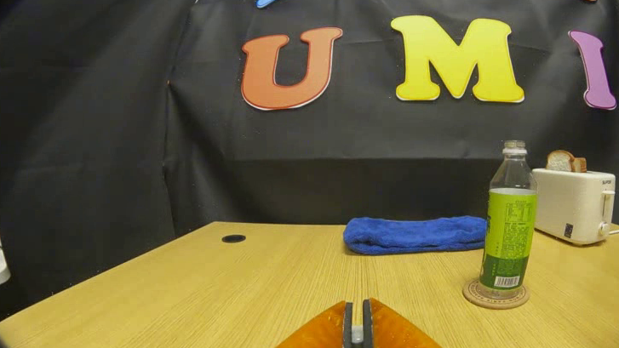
1. Can you tell how far point 289,36 is from the camera (cm)? Just the number.
71.4
2. distance camera point 169,94
Give it in cm. Just the number.
77.2
3. Now find how far point 173,215 is from point 341,270. Give it in cm. Just the number.
62.5
4. How much further from the camera does point 288,136 appear to be than point 341,270 (cm)? Just the number.
30.5
5. What distance separates point 288,136 from point 169,94 (cm)? Just the number.
46.2
